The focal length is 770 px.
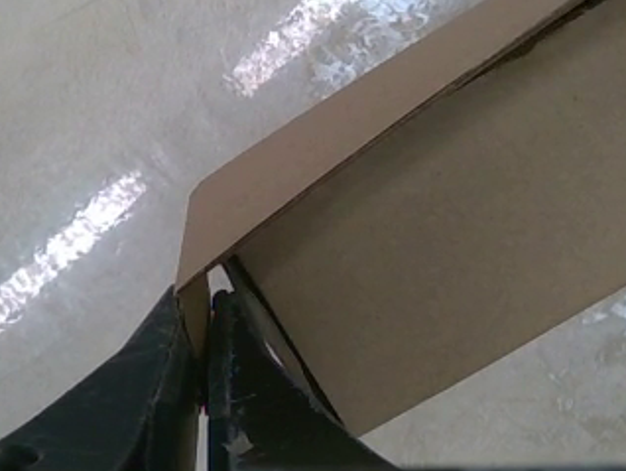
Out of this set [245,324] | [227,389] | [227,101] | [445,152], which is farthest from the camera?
[227,101]

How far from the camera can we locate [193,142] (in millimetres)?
237

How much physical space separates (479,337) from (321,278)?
0.032 metres

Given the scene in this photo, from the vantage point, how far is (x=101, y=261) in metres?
0.241

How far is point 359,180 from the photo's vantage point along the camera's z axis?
14.9 cm

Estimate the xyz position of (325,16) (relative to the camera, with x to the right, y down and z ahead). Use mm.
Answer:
(4, -67, 233)

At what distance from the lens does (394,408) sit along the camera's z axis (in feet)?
0.506

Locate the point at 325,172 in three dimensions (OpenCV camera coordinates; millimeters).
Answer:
(2, -12, 144)

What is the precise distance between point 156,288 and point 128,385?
0.150 metres

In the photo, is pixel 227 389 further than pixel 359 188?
No

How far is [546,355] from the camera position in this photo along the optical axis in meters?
0.244

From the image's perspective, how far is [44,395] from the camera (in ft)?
0.806

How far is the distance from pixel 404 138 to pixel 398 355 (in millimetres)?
42

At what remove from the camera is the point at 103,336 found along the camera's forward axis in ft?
0.799

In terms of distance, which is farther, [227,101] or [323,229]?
[227,101]

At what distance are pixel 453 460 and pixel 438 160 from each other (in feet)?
0.429

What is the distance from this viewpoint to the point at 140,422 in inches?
3.27

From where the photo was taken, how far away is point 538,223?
149mm

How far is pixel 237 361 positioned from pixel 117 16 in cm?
16.3

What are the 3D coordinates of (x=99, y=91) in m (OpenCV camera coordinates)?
(-0.068, -0.045, 0.236)

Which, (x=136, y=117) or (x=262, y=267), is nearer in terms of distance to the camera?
(x=262, y=267)

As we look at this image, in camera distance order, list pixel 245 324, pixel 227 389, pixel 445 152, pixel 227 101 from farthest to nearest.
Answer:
pixel 227 101 → pixel 445 152 → pixel 245 324 → pixel 227 389

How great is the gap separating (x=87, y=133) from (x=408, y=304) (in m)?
0.132
